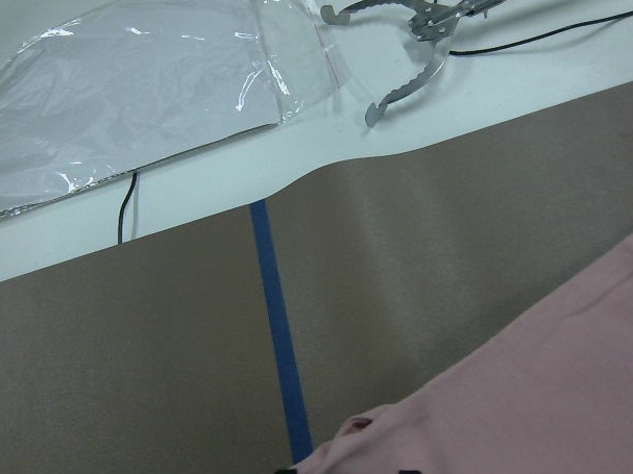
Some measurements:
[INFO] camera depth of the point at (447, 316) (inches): 9.1
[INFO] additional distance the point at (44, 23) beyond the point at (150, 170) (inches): 7.4
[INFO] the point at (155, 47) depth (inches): 22.3
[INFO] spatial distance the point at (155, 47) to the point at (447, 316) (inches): 19.4
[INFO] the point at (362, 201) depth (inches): 10.8
